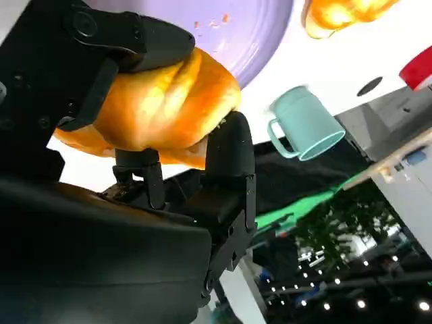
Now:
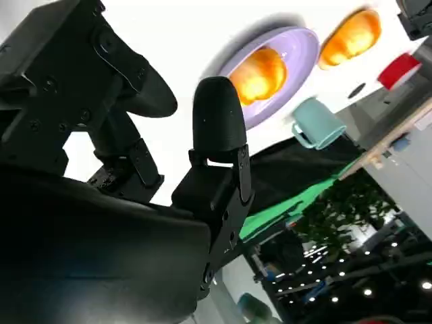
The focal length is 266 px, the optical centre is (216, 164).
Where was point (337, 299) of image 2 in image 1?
[328, 307]
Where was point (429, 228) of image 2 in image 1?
out of view
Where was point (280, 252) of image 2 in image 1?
[273, 256]
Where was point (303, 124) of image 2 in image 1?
[285, 124]
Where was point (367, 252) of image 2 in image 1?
[366, 263]
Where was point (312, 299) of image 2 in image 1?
[304, 303]
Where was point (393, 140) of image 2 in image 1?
[408, 152]
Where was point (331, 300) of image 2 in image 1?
[323, 306]
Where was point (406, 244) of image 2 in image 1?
[407, 259]
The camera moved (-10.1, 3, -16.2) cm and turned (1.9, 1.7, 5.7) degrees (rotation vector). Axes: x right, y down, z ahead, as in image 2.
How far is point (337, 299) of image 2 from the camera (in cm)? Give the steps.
In image 1: (328, 307)
Lens distortion: small
With the camera's turn undone = (328, 307) rotated by (-1.9, -1.7, -5.7) degrees = (335, 305)
Parallax in y = 305 - 299 = 6 px, too small to triangulate
Depth by eye ≈ 508.8 cm
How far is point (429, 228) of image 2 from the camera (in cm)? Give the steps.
In image 1: out of view, so can't triangulate
Depth by eye ≈ 190.2 cm
